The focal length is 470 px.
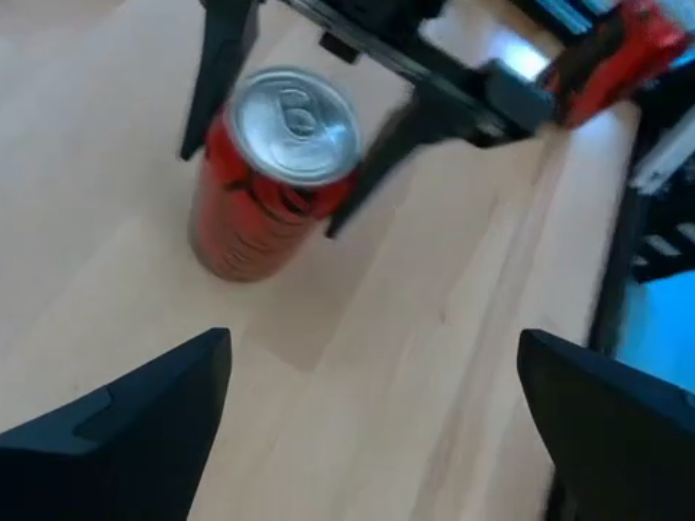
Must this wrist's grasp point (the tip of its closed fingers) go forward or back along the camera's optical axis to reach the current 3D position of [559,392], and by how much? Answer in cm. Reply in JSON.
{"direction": "back", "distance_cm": 1.9}

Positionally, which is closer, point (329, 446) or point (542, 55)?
point (329, 446)

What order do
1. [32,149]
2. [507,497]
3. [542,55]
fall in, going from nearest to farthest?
1. [32,149]
2. [507,497]
3. [542,55]

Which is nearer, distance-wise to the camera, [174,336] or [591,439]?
[591,439]

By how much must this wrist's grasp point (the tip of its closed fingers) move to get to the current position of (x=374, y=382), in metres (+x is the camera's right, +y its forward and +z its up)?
(0.011, 0.191, -0.058)

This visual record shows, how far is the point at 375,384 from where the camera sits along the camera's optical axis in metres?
0.301

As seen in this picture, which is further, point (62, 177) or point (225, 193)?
point (62, 177)

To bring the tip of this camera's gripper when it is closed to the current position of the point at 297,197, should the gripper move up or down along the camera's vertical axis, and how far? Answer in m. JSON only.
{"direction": "up", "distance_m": 0.046}

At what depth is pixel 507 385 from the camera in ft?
1.116

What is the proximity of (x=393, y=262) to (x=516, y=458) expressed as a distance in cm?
15.9

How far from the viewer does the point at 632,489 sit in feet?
0.239

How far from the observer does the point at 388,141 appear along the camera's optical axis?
0.211m

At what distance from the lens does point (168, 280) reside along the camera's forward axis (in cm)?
26.9

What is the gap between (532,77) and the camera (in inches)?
18.17

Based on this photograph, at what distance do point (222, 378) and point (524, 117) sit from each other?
6.44 inches

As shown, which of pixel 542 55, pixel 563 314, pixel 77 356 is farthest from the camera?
pixel 542 55

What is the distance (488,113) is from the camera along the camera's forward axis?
199 mm

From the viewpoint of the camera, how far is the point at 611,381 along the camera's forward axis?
0.078 m

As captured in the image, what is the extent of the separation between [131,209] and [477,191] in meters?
0.261

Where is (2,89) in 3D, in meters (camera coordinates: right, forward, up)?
(-0.202, 0.264, 0.100)

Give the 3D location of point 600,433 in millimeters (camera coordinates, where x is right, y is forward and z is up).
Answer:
(43, 80, -29)

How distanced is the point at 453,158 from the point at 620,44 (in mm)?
155

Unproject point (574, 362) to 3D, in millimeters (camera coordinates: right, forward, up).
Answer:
(41, 87, -19)

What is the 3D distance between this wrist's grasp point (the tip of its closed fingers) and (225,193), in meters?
0.117

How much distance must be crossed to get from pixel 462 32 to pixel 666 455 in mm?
451

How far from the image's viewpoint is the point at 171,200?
284 millimetres
